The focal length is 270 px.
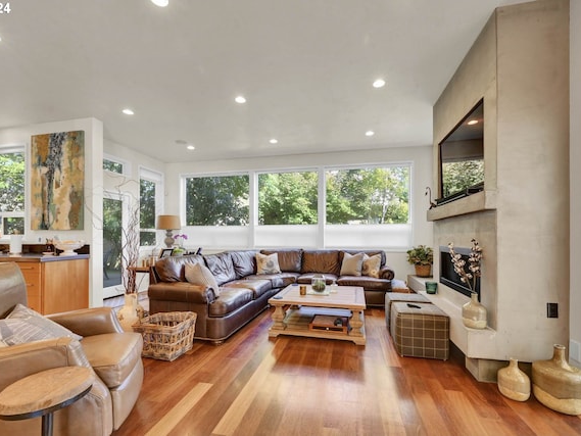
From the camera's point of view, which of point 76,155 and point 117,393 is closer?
point 117,393

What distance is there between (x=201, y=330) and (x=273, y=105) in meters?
2.82

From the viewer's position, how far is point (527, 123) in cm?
201

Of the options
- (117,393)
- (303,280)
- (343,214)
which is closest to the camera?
(117,393)

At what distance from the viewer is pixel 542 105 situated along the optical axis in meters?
1.99

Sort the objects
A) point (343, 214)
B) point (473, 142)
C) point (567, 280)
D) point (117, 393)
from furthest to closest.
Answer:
point (343, 214)
point (473, 142)
point (567, 280)
point (117, 393)

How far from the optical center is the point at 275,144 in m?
5.12

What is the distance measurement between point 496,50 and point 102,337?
350 cm

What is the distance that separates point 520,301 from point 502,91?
1.58 m

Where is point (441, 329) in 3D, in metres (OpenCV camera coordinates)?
(1.39, 1.02, 2.50)

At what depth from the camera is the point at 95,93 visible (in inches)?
125

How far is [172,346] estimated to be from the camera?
2.45 m

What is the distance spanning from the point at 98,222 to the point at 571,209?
17.2 feet

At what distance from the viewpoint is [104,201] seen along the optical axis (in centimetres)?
478

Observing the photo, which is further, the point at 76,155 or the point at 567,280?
the point at 76,155

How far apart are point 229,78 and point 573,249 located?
3.26 m

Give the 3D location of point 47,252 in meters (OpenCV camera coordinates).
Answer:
(-3.31, 0.47, 3.71)

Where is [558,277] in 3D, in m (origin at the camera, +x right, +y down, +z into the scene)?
(1.95, 0.43, 1.97)

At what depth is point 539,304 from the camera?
200cm

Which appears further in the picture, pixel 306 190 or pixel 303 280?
pixel 306 190

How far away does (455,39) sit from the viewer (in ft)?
7.57

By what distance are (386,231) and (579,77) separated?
3.70 metres

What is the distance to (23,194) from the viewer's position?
4.27 metres
